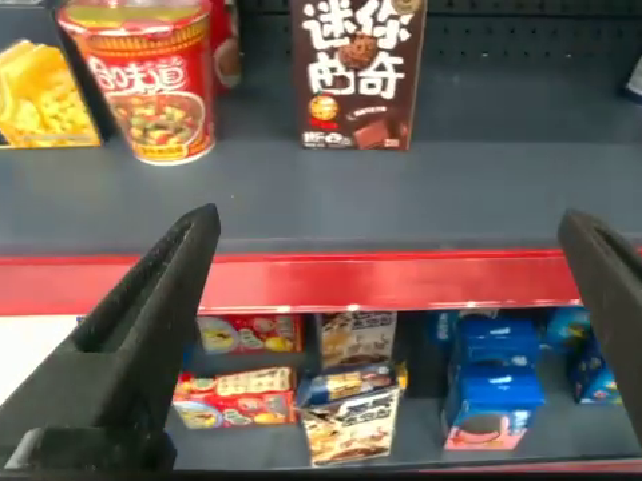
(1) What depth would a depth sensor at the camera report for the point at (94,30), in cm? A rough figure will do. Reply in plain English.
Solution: In this image, the depth of the point at (94,30) is roughly 27 cm.
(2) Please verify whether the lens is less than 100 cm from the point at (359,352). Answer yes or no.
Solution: Yes.
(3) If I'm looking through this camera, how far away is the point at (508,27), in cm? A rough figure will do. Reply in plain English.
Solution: The image puts the point at (508,27) at a depth of 46 cm.
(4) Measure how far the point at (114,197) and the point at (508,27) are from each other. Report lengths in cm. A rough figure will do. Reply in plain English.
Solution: distance from the point at (114,197) to the point at (508,27) is roughly 42 cm
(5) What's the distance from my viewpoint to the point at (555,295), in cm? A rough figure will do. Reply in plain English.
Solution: From the viewpoint of this photo, the point at (555,295) is 28 cm away.
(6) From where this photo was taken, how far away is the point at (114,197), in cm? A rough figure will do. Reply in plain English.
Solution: Measured from the camera, the point at (114,197) is 31 cm away.
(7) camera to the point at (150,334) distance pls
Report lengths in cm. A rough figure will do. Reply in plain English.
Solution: The image puts the point at (150,334) at a depth of 9 cm.
